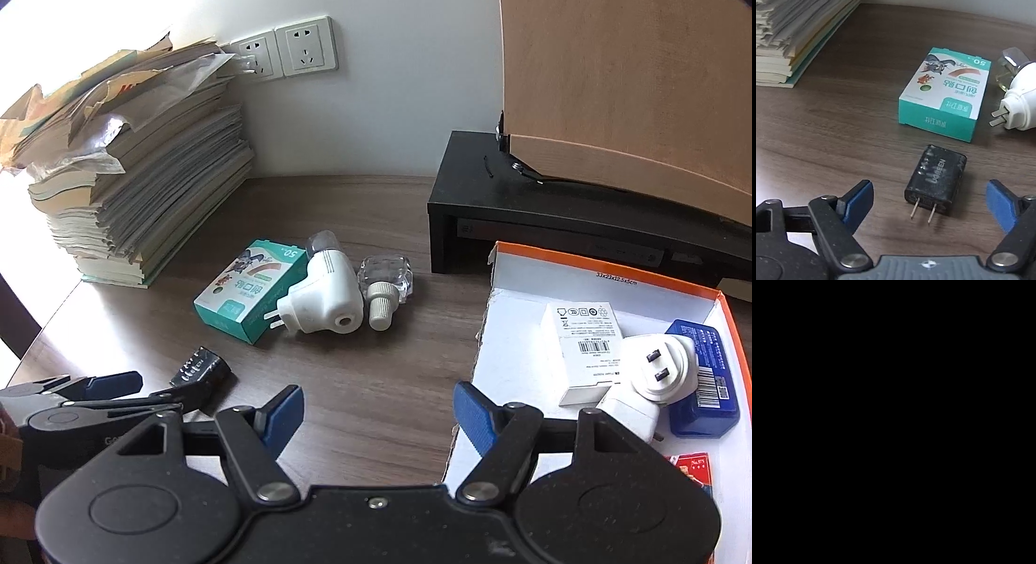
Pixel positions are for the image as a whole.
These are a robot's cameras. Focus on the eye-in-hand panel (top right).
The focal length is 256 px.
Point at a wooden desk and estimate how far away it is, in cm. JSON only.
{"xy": [795, 132], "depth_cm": 22.5}
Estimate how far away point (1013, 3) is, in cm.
43.3
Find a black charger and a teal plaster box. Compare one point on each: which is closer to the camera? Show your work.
Black charger: pixel (937, 177), depth ≈ 18.1 cm
Teal plaster box: pixel (947, 93), depth ≈ 22.9 cm
Comparison: 18.1 < 22.9
Answer: black charger
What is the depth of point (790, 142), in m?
0.217
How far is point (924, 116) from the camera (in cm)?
22.6
